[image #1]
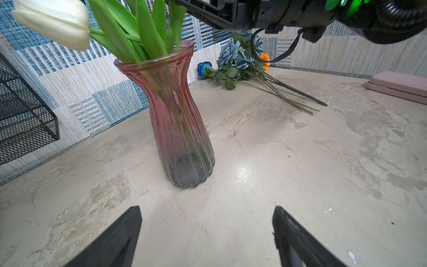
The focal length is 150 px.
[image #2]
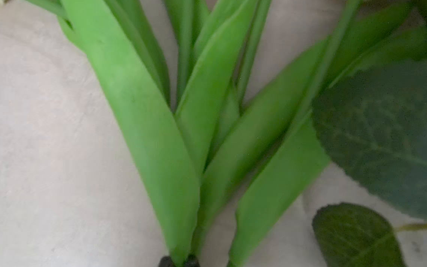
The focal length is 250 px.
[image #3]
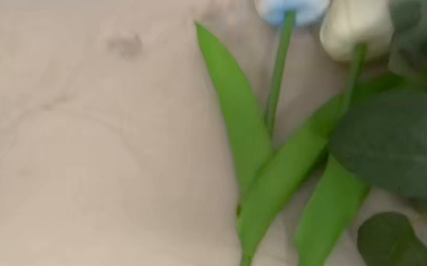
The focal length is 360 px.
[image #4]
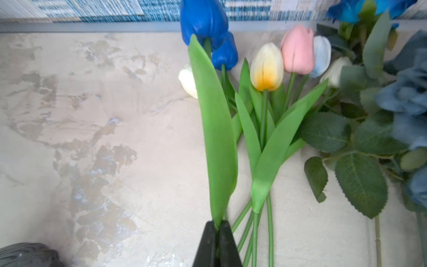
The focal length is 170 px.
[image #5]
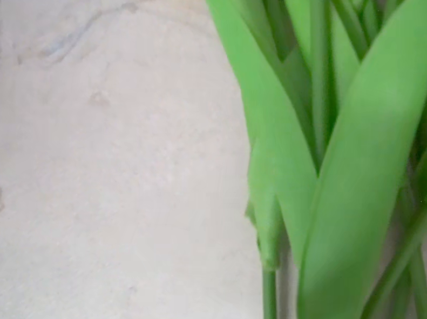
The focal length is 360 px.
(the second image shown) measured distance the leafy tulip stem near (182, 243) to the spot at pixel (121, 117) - 5 centimeters
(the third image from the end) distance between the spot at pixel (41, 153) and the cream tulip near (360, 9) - 18 centimeters
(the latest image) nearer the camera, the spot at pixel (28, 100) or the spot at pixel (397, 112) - the spot at pixel (397, 112)
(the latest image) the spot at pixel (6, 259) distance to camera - 18 centimeters
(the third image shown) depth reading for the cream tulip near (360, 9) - 19 centimeters
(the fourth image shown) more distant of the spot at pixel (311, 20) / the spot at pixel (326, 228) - the spot at pixel (311, 20)
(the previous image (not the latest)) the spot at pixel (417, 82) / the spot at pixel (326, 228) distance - 14 centimeters
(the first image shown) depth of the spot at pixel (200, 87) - 63 centimeters
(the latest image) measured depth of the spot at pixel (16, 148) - 19 centimeters
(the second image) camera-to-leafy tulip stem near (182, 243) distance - 9 centimeters
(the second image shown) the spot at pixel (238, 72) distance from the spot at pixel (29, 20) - 9 centimeters
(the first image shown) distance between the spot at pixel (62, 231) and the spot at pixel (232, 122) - 40 centimeters
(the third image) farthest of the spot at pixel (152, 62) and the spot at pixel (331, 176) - the spot at pixel (152, 62)
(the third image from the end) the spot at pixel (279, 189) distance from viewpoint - 18 centimeters
